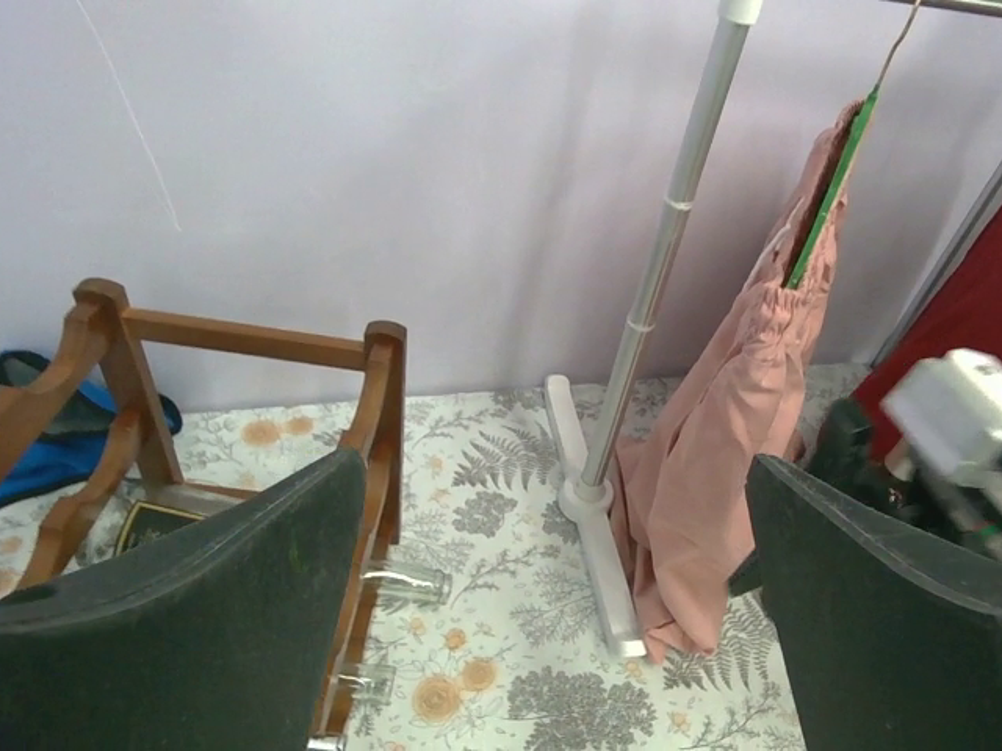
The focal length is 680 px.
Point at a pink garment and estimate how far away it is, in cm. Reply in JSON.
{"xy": [728, 415], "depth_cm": 43.2}
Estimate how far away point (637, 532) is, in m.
0.70
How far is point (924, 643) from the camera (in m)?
0.08
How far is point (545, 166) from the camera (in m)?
0.67
